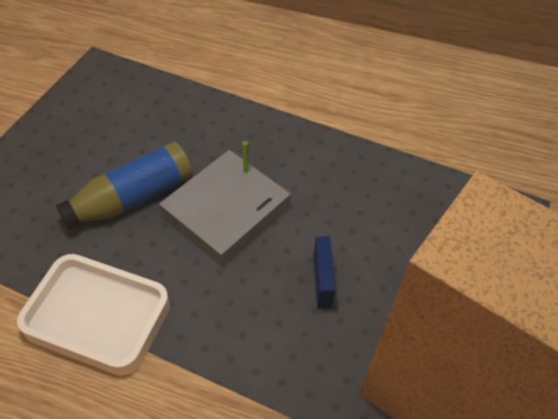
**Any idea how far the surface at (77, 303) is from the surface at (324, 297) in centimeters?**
24.8

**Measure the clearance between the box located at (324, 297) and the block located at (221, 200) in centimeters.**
6.1

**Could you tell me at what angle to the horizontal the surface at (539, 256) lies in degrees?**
0

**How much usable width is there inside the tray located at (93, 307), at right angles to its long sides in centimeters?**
8.1

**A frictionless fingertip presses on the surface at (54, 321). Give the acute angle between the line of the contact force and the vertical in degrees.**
0

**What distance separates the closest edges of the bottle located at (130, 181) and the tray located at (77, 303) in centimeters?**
3.3

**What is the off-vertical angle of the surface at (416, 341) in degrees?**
0

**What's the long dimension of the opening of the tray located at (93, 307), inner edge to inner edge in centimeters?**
11.3

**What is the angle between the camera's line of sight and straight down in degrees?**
37

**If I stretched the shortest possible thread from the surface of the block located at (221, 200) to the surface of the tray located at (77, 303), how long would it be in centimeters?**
6.3

